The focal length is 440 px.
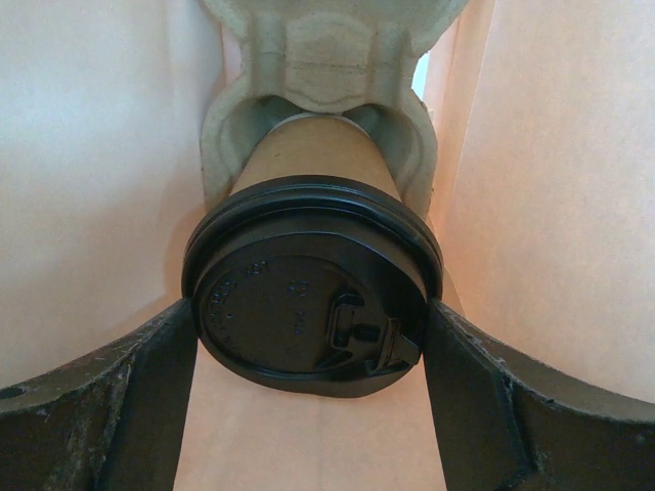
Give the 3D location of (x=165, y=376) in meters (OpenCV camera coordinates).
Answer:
(-0.040, 0.033, 0.109)

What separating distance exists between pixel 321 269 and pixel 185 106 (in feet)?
0.416

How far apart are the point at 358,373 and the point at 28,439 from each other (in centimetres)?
10.1

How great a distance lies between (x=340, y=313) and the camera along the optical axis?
5.18 inches

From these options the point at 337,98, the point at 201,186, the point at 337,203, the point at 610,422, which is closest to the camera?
the point at 610,422

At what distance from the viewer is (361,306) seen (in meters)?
0.130

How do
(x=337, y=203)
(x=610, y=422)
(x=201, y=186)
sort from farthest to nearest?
(x=201, y=186) > (x=337, y=203) > (x=610, y=422)

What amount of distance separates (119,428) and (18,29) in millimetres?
139

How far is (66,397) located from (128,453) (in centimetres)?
2.5

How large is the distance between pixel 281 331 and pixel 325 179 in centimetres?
4.9

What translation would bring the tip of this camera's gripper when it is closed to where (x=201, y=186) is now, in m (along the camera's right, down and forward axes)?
(-0.060, -0.052, 0.080)

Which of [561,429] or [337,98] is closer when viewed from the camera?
[561,429]

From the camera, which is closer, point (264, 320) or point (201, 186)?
point (264, 320)

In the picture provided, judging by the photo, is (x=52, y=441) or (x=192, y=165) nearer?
(x=52, y=441)

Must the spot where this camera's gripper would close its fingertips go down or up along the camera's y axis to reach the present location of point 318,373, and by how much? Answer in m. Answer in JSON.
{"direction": "down", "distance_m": 0.021}

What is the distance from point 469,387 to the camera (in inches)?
4.00

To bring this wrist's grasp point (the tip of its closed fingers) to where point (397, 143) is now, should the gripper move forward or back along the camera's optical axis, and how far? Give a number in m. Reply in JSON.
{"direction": "forward", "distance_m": 0.069}

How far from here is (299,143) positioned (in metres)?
0.170

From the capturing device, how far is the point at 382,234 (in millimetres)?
127

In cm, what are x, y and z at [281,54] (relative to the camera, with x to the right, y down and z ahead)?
(-2.0, -8.4, 19.4)

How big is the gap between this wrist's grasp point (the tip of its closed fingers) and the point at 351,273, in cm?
3.0

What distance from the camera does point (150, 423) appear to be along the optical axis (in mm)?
100

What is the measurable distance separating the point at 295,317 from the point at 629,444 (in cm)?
9.4

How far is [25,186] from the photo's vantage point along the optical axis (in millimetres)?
162

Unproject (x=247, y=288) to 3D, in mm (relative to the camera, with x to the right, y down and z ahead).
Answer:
(-23, 13, 128)

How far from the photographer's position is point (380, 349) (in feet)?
0.455

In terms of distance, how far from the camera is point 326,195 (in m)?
0.126
